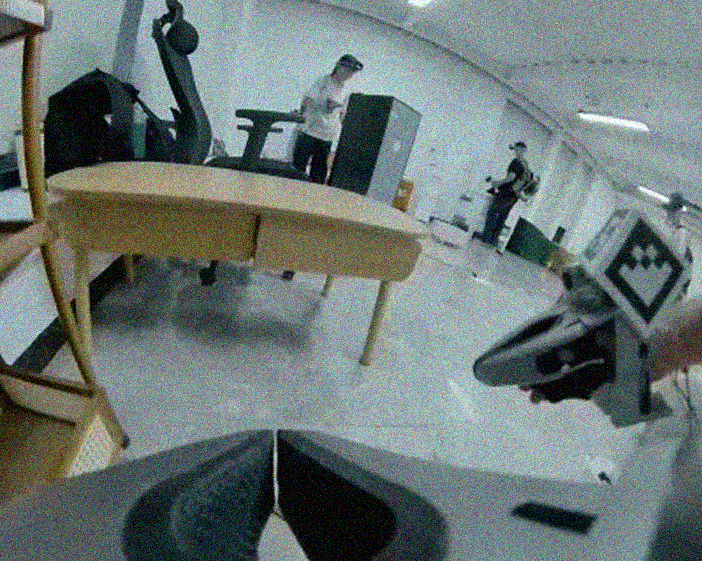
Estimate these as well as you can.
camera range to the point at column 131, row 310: 67 centimetres
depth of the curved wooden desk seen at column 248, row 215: 48 centimetres
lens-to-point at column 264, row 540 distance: 33 centimetres
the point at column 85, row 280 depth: 41 centimetres
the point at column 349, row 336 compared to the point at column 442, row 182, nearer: The point at column 349, row 336
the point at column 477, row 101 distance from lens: 400 centimetres
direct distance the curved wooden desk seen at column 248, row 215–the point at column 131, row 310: 60 centimetres
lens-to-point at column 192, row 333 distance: 70 centimetres
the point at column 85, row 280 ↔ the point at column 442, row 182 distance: 477 centimetres
